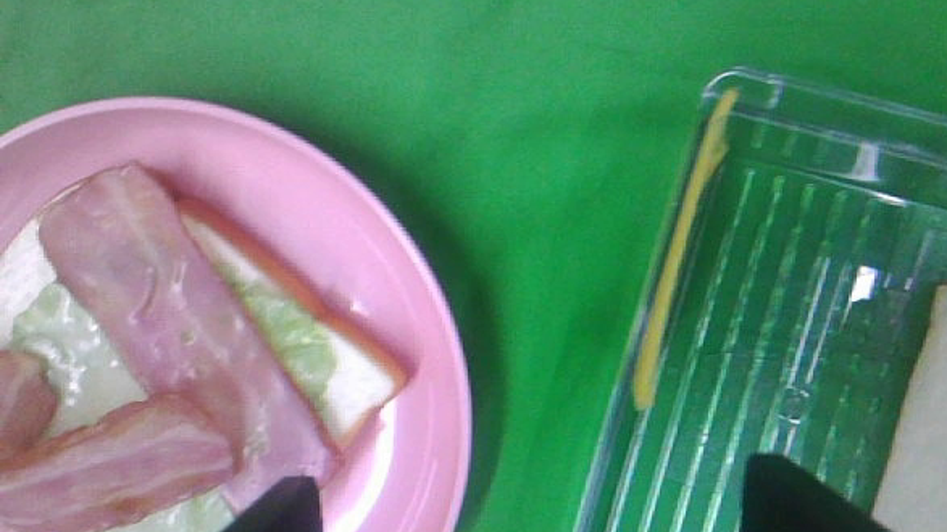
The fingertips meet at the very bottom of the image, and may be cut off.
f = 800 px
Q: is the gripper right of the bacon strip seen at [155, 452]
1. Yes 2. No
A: 1. Yes
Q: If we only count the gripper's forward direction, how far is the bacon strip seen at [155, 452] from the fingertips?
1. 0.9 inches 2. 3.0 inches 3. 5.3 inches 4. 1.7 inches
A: 3. 5.3 inches
